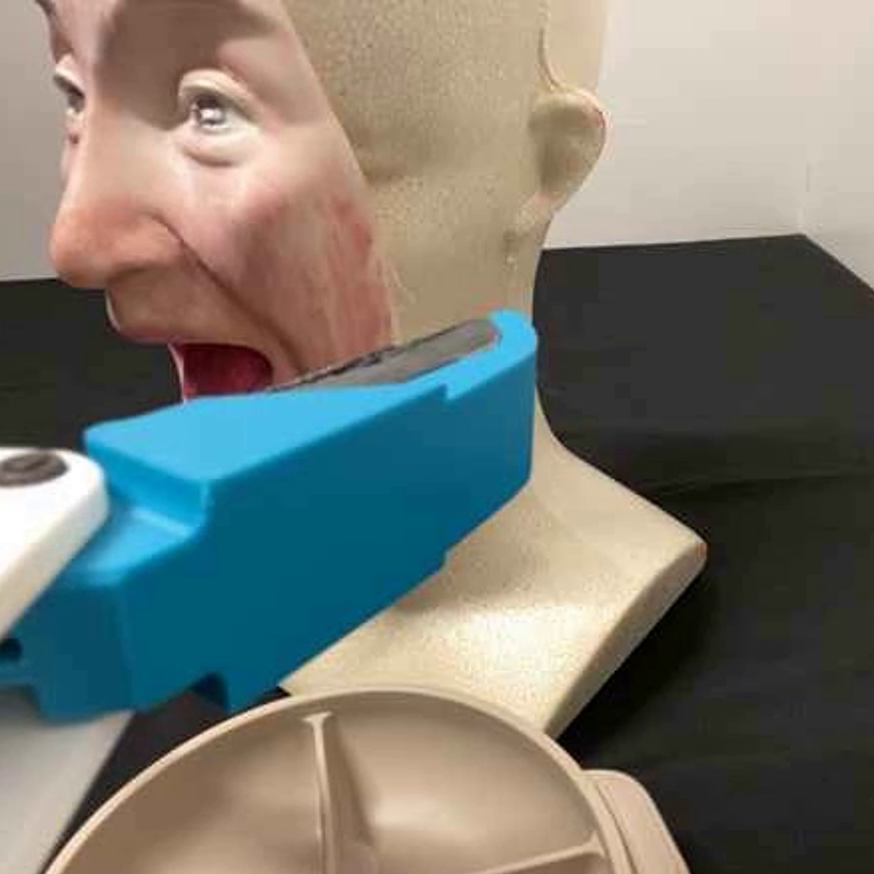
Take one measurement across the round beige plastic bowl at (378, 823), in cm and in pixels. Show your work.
Physical size ≈ 17.9 cm
Opposite edges: (88, 823), (661, 823)
Apparent size = 661 - 88 = 573 px
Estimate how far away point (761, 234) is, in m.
0.925
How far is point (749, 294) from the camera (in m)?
0.777
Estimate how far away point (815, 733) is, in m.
0.354
